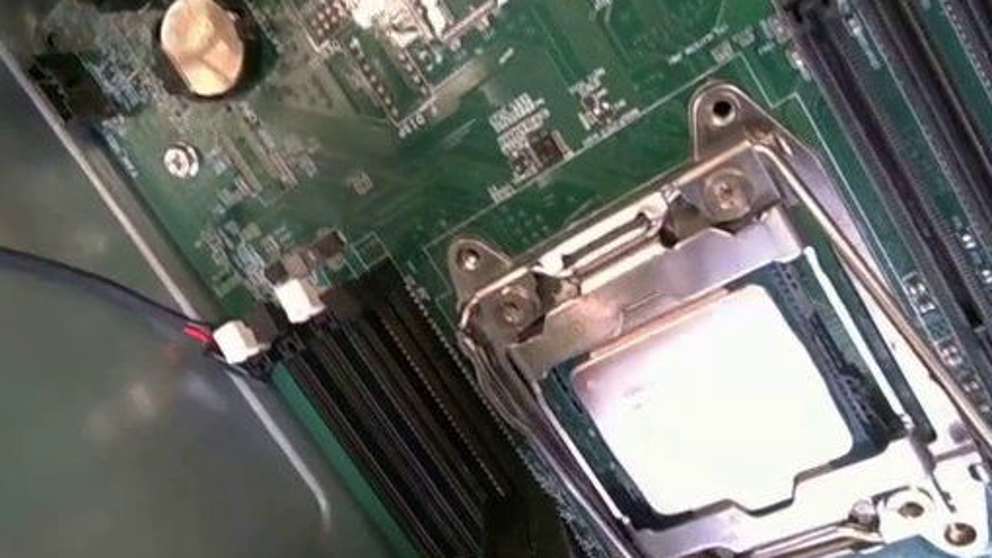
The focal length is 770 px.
Operator: How wide is the cpu near (740,401) where the fingers would close on it?
(1) 6.5 cm
(2) 4.3 cm
(3) 9.8 cm
(4) 14.8 cm
Robot: 2
Operator: depth from camera for the cpu near (740,401)
(1) 23.8 cm
(2) 14.5 cm
Robot: 2
